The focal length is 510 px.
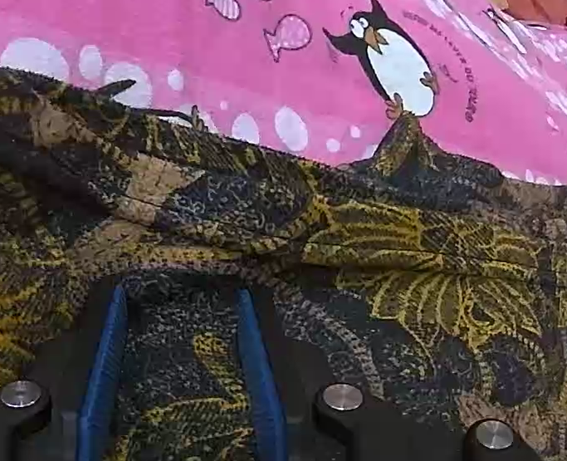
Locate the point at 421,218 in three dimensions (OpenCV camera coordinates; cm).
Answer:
(4.2, -0.3, 15.3)

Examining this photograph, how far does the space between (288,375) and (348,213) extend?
6.1 cm

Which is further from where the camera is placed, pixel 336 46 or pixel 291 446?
pixel 336 46

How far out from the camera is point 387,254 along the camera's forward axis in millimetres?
144

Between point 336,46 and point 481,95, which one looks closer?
point 336,46

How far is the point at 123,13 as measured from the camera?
0.417 ft

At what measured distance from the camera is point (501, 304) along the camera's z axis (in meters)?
0.164

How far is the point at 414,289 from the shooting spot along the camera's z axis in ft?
0.493

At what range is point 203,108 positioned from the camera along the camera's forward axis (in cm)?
14.2

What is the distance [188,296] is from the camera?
0.117m

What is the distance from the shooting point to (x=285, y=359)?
0.094 meters

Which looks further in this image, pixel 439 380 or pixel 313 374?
pixel 439 380

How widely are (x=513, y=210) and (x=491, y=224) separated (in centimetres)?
2.3

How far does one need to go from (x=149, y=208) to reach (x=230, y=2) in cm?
7.6

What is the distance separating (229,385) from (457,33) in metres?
0.194

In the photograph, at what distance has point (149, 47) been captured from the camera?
0.132 m

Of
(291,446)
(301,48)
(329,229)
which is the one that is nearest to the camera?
(291,446)

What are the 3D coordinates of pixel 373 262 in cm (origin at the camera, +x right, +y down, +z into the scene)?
(2.5, 0.9, 14.1)

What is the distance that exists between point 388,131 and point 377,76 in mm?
26

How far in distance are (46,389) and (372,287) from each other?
0.094m

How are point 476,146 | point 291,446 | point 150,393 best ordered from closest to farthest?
1. point 291,446
2. point 150,393
3. point 476,146

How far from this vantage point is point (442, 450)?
7.8 cm

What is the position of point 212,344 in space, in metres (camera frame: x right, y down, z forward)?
(-0.015, 0.026, 0.113)
